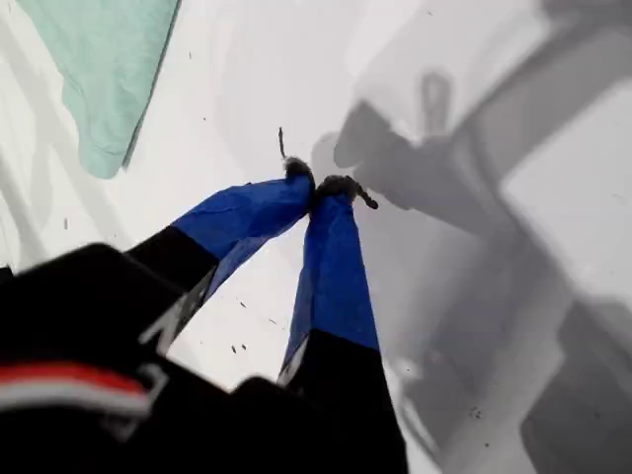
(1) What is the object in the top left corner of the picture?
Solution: It is a piece of light green cloth.
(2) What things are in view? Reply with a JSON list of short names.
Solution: ["black and blue gripper fingers", "light green cloth", "white surface", "small dark crumbs", "thin dark twisted object"]
(3) The point at (100,59) to pixel (105,151), how far? Use mm. Just the number.
Solution: 58
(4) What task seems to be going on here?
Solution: The gripper seems to be pinching a small, thin dark object on or just above a white surface, perhaps to pick it up.
